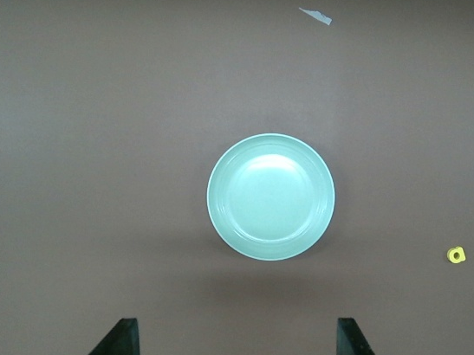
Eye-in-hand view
- Going by the picture from the wrist, should the gripper shift up or shift down to point at the green plate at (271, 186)?
= up
- Estimate how far the green plate sits to the left or right of the gripper tips. I need it in inches. Just the number. Count right as positive.
= 1.1
